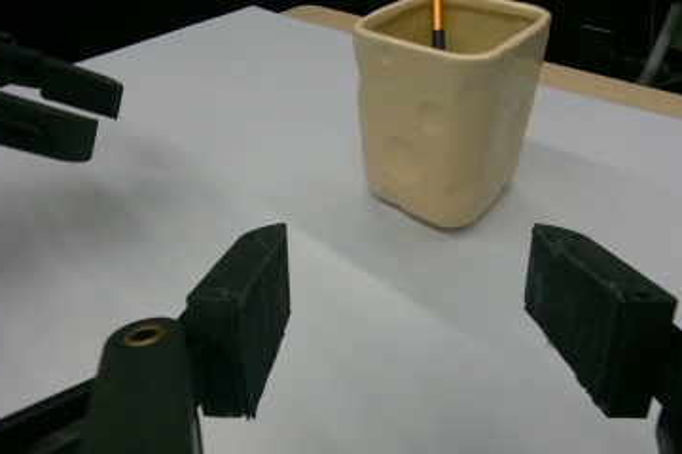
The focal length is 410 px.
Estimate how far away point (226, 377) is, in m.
0.069
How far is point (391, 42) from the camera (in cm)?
18.9
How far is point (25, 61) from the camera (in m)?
0.226
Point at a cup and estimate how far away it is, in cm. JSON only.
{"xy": [446, 99], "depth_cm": 18.8}
